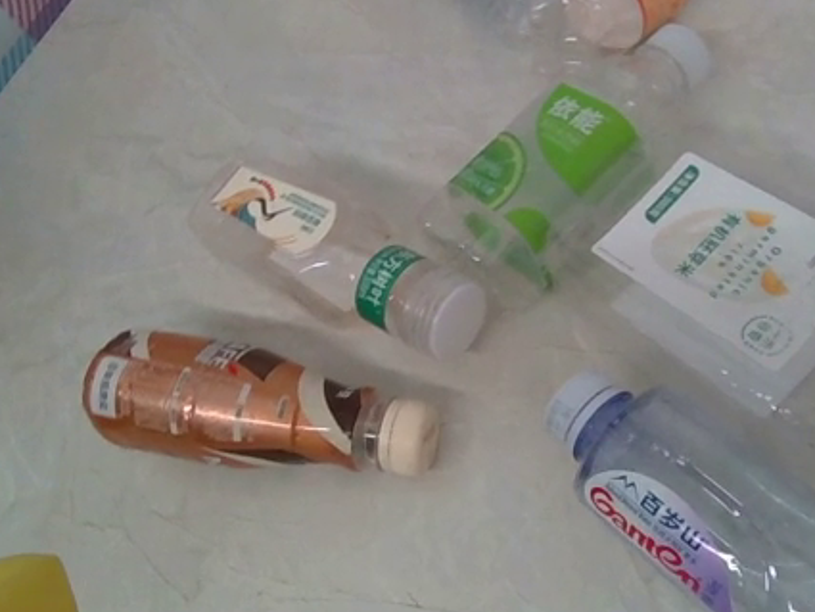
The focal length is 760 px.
Please determine the vector pointing from the gripper's fingertips to the white label, with components in centimeters along the camera axes (x right, y down, z forward).
[11.6, -4.6, 18.7]
